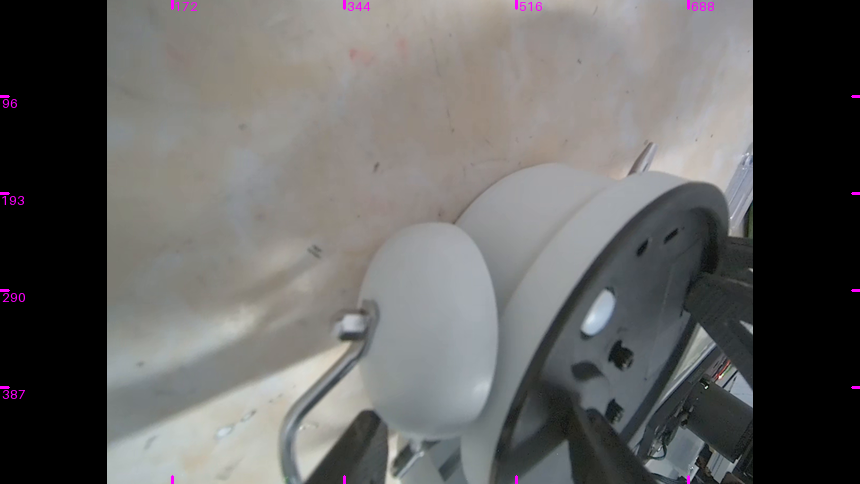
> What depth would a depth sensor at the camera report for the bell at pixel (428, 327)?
76 mm.
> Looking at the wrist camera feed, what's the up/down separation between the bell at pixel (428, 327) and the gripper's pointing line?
34 mm up.
